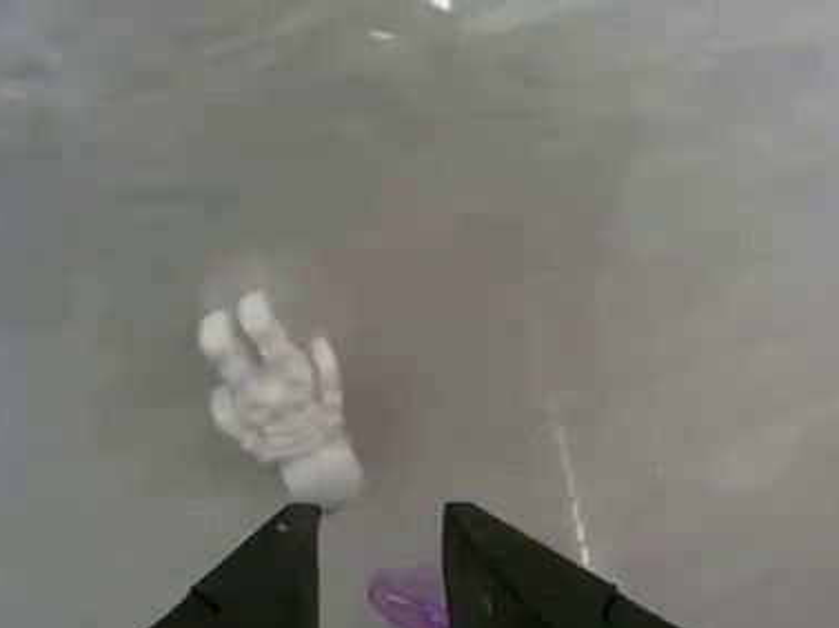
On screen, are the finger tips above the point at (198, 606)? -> Yes.
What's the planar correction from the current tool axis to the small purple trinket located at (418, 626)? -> It's 1.0 centimetres right and 3.4 centimetres down in the gripper's frame.
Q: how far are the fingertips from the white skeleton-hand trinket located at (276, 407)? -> Close to 2.6 centimetres.
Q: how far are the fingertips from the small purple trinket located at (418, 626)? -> Close to 4.2 centimetres.
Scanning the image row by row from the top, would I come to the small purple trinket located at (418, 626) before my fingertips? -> No.
